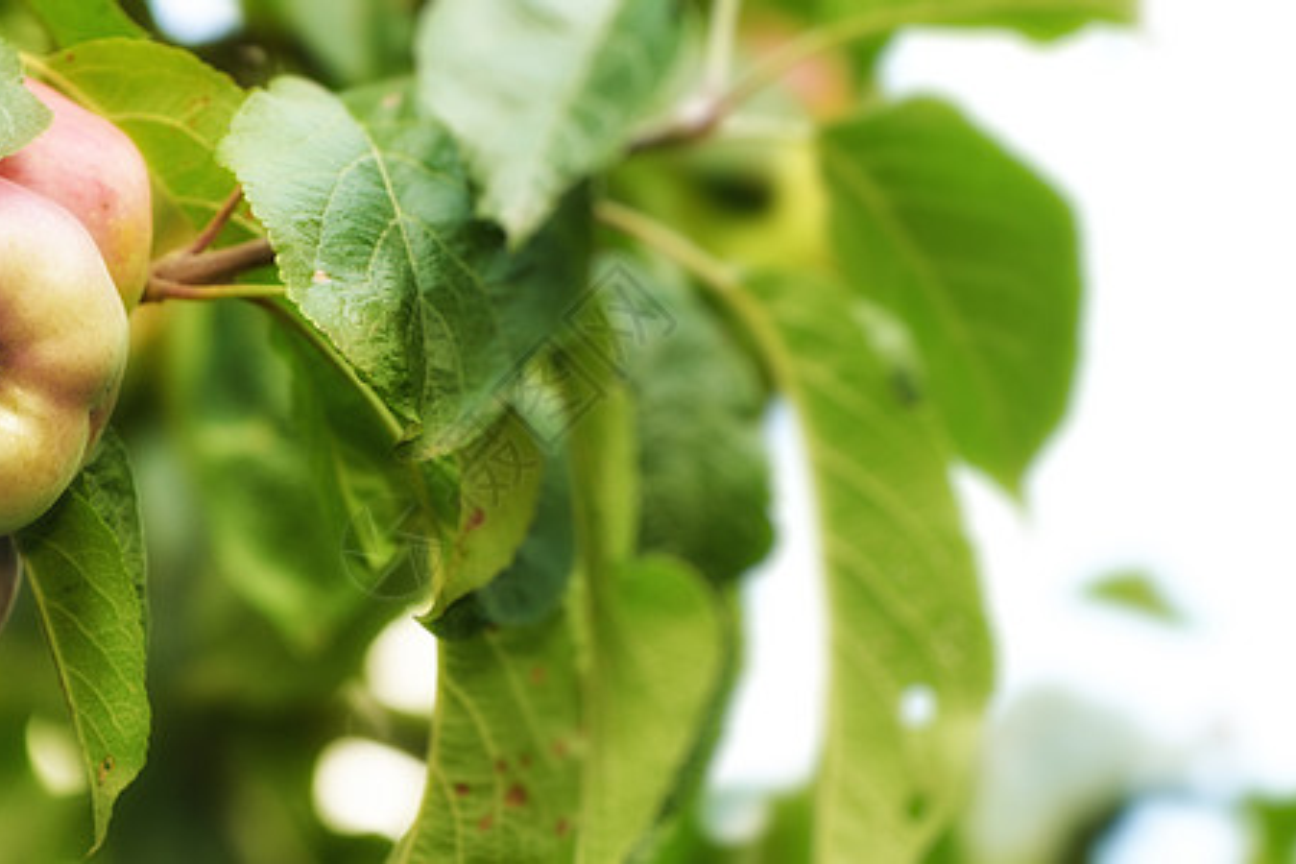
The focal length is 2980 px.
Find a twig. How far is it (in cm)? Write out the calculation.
Pixel: (208, 292)
Opposite edges: (145, 292), (286, 292)
Span in the image = 286 - 145 = 141 px
Actual span ~ 2.7 cm
Depth = focal length * actual span / span in the image = 2980 * 2.7 / 141 = 57.1 cm
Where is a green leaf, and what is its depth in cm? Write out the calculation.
Pixel: (96, 620)
Opposite edges: (99, 444), (102, 842)
Span in the image = sqrt((102 - 99)**2 + (842 - 444)**2) = 398 px
Actual span ~ 7.3 cm
Depth = focal length * actual span / span in the image = 2980 * 7.3 / 398 = 54.7 cm
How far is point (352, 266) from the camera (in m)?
0.538
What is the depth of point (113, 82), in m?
0.576
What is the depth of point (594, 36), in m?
0.689
